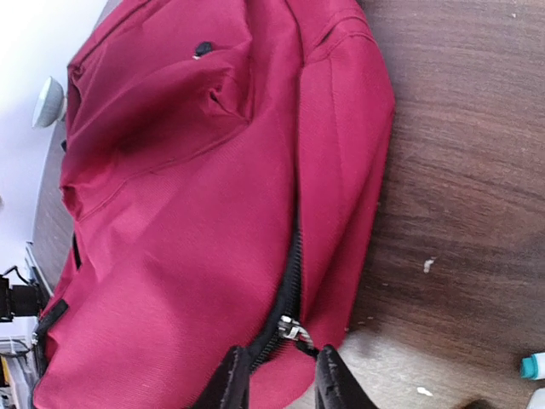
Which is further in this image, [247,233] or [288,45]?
[288,45]

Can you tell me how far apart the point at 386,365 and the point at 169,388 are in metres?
0.107

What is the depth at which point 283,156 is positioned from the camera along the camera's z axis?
12.3 cm

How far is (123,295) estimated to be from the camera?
0.356ft

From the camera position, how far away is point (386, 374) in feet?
0.419

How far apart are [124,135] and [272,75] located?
0.113 metres

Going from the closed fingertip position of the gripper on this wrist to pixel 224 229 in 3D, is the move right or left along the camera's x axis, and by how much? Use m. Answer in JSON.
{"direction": "left", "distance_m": 0.023}

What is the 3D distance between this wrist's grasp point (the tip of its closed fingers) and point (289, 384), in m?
0.042

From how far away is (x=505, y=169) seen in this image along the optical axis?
112 mm

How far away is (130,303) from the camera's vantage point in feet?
0.349

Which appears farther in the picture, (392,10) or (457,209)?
(392,10)

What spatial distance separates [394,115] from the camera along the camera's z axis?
0.146m

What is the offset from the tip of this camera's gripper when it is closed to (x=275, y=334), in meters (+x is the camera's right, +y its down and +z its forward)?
(-0.002, -0.003, 0.013)

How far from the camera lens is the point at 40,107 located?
0.403 m

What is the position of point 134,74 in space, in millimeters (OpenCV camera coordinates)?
(-127, -114, 219)

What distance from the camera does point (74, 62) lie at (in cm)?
26.6

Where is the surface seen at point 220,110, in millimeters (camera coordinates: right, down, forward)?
(-29, -48, 144)

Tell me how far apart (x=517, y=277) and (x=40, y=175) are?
0.771 meters

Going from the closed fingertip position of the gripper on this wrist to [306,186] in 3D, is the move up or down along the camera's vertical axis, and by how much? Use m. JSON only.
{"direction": "up", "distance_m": 0.061}

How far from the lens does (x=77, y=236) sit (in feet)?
0.824

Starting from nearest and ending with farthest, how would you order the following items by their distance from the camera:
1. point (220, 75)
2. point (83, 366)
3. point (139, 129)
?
1. point (83, 366)
2. point (220, 75)
3. point (139, 129)

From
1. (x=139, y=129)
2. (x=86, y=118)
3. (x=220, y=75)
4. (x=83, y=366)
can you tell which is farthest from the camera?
(x=86, y=118)

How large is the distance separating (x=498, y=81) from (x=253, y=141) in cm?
13.7

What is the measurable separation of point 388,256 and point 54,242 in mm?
511

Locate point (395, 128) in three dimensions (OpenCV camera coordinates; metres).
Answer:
(0.065, -0.040, 0.145)

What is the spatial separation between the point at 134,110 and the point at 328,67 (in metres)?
0.123

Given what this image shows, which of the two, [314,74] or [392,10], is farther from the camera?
[392,10]
